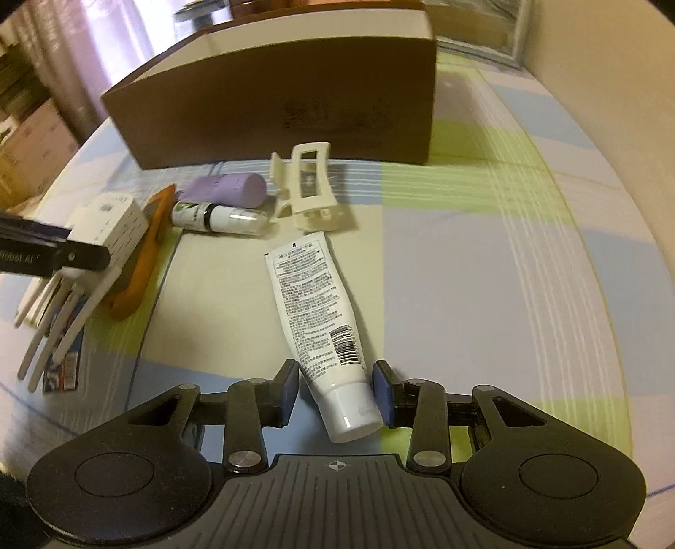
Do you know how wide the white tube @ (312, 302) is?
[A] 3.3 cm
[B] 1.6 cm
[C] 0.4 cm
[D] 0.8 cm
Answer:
[A] 3.3 cm
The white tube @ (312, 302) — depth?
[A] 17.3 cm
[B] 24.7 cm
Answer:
[A] 17.3 cm
